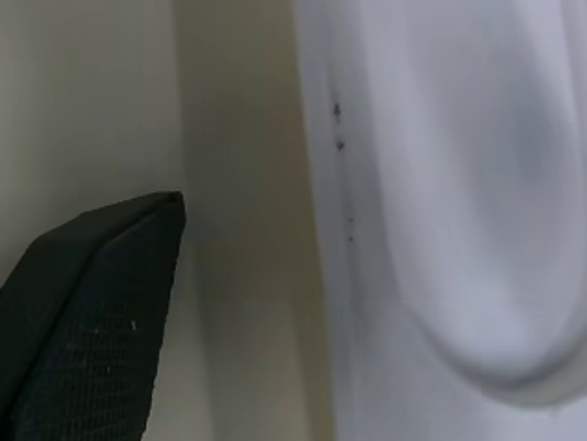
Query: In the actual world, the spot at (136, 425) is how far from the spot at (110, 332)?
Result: Straight-line distance, the spot at (136, 425) to the spot at (110, 332): 0.015 metres.
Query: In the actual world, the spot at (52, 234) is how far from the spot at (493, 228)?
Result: Straight-line distance, the spot at (52, 234) to the spot at (493, 228): 0.075 metres.
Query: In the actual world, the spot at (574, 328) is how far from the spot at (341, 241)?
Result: Straight-line distance, the spot at (574, 328) to the spot at (341, 241): 0.055 metres.
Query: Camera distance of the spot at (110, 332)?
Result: The spot at (110, 332) appears at a camera distance of 0.077 metres.
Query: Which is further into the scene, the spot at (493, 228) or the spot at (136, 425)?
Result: Comparing the spot at (493, 228) with the spot at (136, 425), the object at greater depth is the spot at (493, 228).
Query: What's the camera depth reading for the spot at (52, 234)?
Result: The spot at (52, 234) sits 0.082 metres from the camera.
